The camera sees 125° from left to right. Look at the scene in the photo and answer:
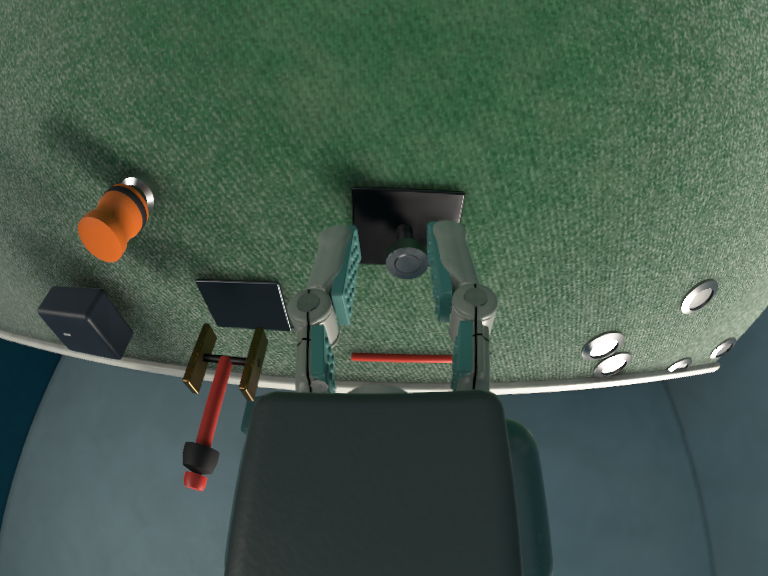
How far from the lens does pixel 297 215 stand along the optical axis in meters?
0.322

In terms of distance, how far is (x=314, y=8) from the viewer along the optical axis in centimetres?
18.8

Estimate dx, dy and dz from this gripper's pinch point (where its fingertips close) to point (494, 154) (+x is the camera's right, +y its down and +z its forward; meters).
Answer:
(0.090, -0.102, 0.151)

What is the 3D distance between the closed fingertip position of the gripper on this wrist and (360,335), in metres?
0.347

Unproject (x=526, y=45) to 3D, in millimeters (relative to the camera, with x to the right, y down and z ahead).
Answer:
(105, -179, 201)

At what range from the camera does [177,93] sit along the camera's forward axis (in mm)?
226

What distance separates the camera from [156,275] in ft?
1.256

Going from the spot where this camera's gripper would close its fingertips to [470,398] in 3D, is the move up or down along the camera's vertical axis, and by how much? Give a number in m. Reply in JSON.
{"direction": "down", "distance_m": 0.023}

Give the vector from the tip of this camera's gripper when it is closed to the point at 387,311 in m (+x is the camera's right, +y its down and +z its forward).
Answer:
(0.001, 0.038, 0.301)

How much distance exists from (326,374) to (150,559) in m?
2.436

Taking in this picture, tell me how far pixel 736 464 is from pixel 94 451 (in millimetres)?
4449

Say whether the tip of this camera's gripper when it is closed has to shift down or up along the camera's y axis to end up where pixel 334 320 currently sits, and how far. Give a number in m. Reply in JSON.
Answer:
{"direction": "down", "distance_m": 0.019}

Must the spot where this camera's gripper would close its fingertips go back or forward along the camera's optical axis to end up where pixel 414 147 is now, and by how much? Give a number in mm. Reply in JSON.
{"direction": "forward", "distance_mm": 151}

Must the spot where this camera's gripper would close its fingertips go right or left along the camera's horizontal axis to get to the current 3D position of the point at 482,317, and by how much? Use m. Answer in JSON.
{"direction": "right", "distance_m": 0.023}

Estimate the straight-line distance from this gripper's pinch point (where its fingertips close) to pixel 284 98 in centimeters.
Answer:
19.9

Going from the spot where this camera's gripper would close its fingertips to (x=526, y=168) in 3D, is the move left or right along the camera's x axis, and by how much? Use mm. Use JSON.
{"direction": "right", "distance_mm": 122}

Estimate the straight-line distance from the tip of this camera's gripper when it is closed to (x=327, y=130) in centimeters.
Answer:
18.9

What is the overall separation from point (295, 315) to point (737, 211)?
51.9 cm

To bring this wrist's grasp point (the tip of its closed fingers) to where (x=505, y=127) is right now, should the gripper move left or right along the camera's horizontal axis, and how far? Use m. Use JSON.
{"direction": "right", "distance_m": 0.095}

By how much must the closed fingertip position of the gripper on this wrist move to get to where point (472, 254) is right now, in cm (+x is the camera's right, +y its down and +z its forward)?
(8.8, -2.5, 23.3)
